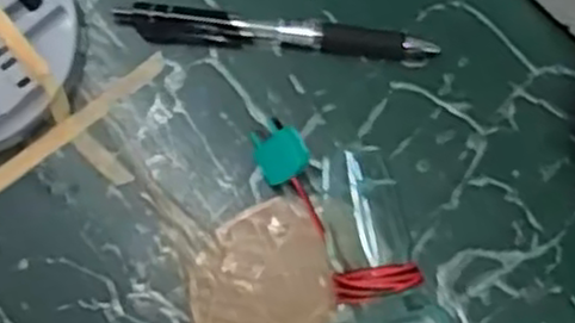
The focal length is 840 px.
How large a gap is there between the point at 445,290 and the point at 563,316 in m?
0.052

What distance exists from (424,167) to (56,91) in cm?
16.4

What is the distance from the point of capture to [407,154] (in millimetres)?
374

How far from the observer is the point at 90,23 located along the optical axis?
1.254 ft

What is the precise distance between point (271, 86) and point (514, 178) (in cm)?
11.6

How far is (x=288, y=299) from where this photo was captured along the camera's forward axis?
36.3 centimetres

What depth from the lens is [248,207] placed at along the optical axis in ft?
1.210

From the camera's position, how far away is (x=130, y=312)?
36.2 cm

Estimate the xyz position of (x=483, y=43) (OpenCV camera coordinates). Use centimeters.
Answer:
(9.1, -5.4, 38.5)

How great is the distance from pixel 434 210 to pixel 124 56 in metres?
0.156

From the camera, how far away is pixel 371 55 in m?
0.381

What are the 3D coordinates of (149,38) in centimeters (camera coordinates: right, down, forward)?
(-6.2, -5.6, 37.8)

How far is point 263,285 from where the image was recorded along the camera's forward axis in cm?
36.3

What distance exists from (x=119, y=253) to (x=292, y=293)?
7.6cm

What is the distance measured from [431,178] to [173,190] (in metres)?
0.114

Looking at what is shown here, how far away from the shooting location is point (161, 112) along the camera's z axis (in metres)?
0.376

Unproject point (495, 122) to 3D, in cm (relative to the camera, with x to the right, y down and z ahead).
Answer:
(9.4, -1.8, 37.9)

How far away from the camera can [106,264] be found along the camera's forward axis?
0.365 meters
